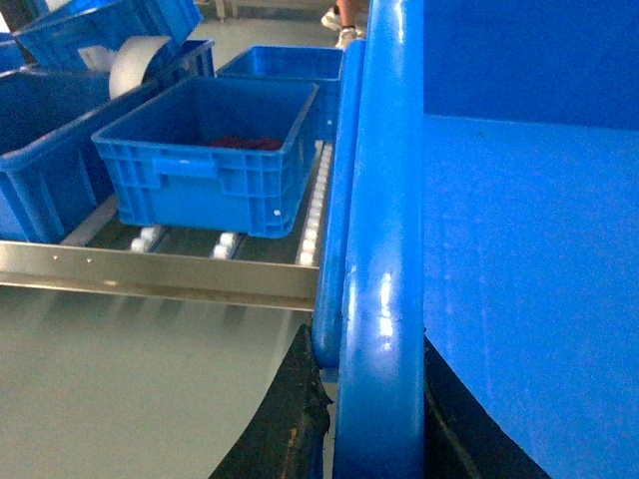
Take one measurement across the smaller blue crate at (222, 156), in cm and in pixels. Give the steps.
Real span ≈ 42.5 cm
Edges: (99, 151), (313, 160)
Span in the image = √((313 − 99)² + (160 − 151)²) = 214 px
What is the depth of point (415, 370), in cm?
7.0
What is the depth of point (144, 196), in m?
0.68
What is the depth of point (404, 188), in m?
0.09
